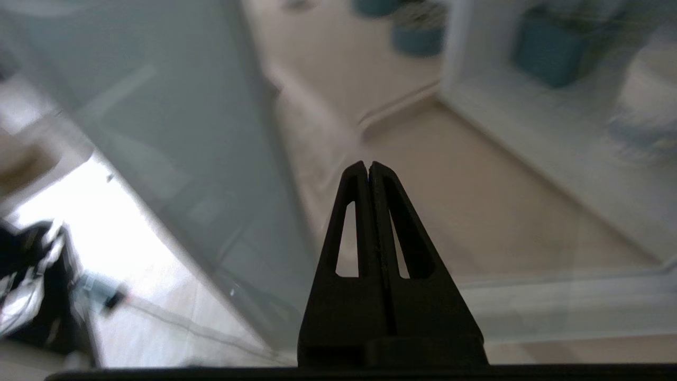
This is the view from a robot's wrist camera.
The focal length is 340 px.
Q1. Find the depth of the spot at <124, 247>. (in centimetres) Return JSON.
A1. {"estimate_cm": 156.6}

Q2. Need depth of the spot at <131, 269> from the camera. (in centimetres) Return JSON.
A2. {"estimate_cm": 159.6}

Q3. Please verify whether the lens is less than 70 centimetres from the spot at <560, 202>. Return JSON.
A3. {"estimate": true}

Q4. Tell me the distance between the spot at <131, 269> and the spot at <555, 143>. (in centimetres) Return JSON.
A4. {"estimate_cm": 177.4}

Q5. From the camera's point of view, which is nearer: the spot at <555, 143> or the spot at <424, 70>? Return JSON.
A5. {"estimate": "spot at <555, 143>"}

